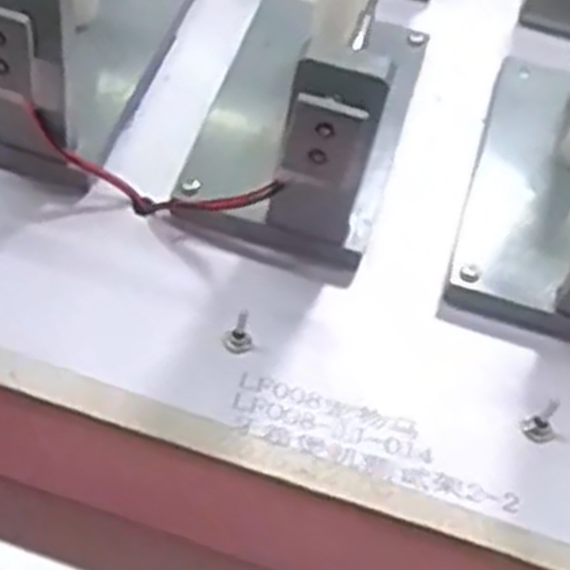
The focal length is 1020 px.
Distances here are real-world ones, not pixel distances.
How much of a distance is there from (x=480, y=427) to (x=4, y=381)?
14.9cm

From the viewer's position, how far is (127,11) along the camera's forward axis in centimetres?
40.0

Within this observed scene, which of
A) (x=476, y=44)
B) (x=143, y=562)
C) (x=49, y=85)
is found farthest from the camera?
(x=476, y=44)

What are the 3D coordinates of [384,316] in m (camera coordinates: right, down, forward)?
(0.033, 0.011, 0.344)

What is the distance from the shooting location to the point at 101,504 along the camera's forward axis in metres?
0.348

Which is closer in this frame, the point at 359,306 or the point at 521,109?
the point at 359,306

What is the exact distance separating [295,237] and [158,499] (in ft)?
0.326

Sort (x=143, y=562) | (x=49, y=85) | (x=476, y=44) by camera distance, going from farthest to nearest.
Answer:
(x=476, y=44)
(x=143, y=562)
(x=49, y=85)

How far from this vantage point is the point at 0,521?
372 mm

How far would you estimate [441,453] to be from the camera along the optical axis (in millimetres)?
316

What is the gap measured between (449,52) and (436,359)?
144 millimetres

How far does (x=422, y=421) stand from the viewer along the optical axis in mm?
322

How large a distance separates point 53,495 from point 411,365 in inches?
5.26

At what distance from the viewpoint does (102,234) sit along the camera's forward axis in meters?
0.346

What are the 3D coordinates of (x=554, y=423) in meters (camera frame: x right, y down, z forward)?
(0.084, 0.044, 0.329)

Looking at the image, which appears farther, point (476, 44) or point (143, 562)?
point (476, 44)

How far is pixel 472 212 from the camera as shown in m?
0.373

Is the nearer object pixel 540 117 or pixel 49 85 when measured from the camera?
pixel 49 85

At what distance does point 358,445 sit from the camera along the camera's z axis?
1.031 ft

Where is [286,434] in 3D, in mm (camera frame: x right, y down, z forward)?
(0, 46, 312)

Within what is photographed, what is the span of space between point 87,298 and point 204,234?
4.7 cm

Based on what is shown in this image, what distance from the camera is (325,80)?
28.6 cm

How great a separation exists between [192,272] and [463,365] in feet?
0.308
